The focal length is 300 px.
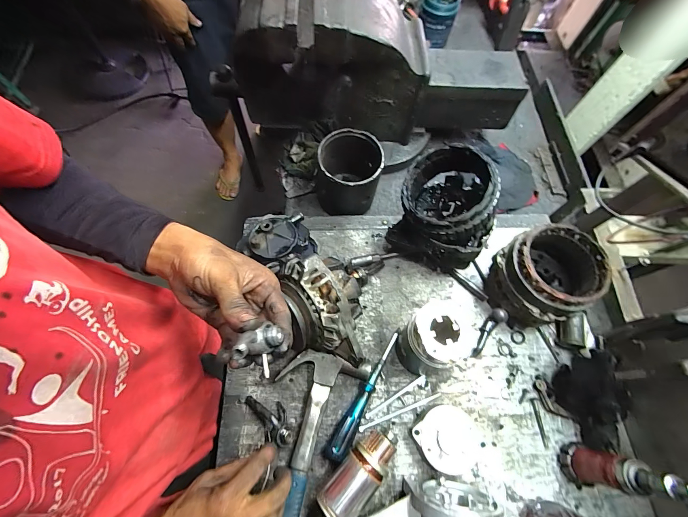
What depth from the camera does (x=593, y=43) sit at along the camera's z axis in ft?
6.316

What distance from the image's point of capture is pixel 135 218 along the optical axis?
0.309 m

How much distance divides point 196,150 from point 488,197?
1684mm

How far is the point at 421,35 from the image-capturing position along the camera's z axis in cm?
52.7

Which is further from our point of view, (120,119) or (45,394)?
(120,119)

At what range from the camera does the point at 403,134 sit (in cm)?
60.5

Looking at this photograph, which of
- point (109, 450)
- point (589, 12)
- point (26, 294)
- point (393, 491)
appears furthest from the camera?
point (589, 12)

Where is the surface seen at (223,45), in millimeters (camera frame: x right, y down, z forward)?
(-396, -697, 1001)

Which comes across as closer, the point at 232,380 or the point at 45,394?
the point at 45,394

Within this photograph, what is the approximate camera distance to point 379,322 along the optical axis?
491 millimetres

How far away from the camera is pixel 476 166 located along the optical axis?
0.442 meters

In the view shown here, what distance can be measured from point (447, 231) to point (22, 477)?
0.447 m

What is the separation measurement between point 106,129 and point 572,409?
2.232 m

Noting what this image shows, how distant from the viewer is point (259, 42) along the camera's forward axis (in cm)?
41.6

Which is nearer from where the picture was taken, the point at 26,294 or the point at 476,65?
the point at 26,294

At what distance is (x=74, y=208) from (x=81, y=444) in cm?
21.4

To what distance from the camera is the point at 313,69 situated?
1.780 ft

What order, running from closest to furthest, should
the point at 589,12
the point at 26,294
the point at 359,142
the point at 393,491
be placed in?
the point at 26,294 → the point at 393,491 → the point at 359,142 → the point at 589,12

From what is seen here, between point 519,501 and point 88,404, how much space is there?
509 mm

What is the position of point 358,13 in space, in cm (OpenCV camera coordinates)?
(2.0, -33.9, 42.1)

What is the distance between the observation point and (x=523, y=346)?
0.481 metres

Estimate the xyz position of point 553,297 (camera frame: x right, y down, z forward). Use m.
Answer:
(0.271, 0.050, 0.396)

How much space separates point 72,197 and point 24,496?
9.76 inches
